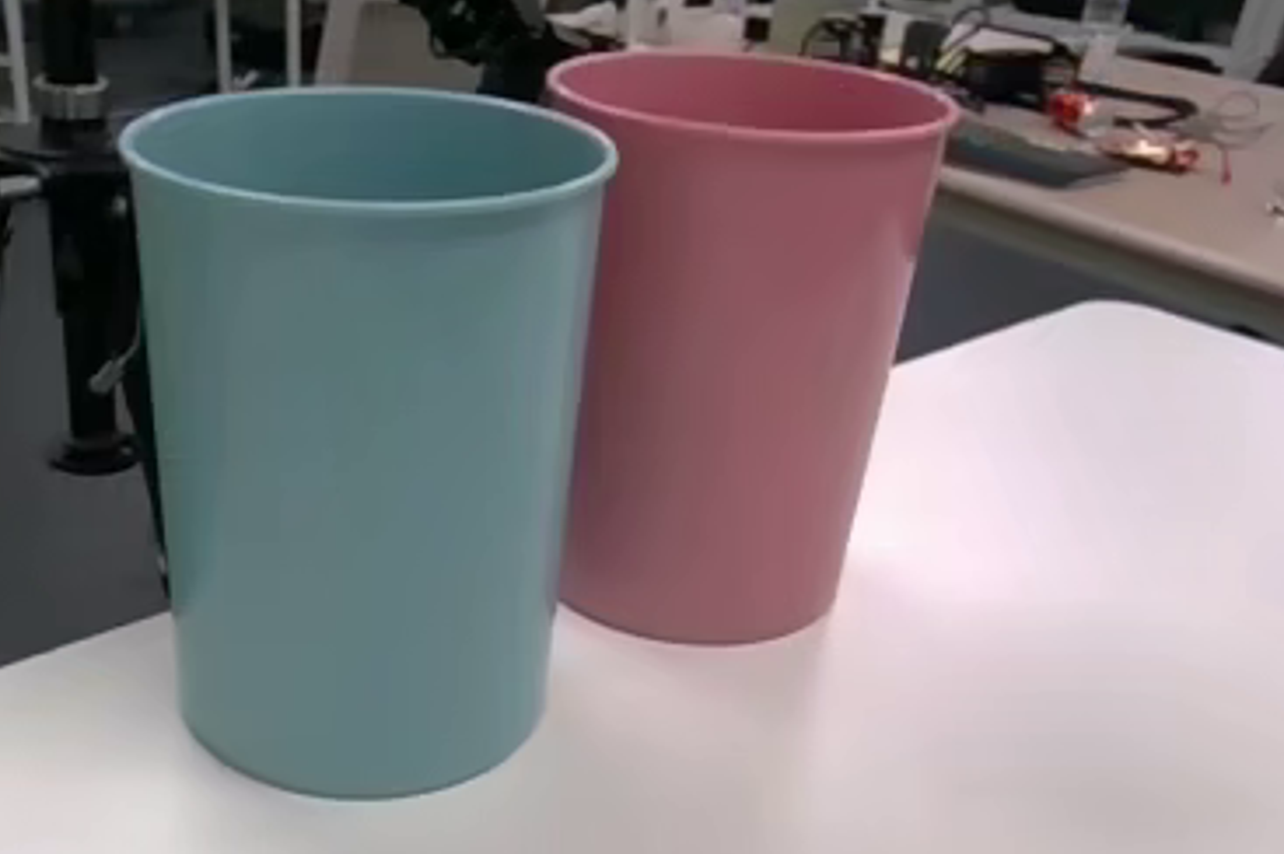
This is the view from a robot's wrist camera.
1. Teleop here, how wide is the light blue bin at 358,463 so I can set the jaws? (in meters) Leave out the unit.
0.144
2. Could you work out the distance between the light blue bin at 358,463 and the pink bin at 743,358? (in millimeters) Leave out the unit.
182
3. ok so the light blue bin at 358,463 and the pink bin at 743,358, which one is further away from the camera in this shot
pink bin
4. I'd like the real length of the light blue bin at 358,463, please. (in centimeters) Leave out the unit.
26.9
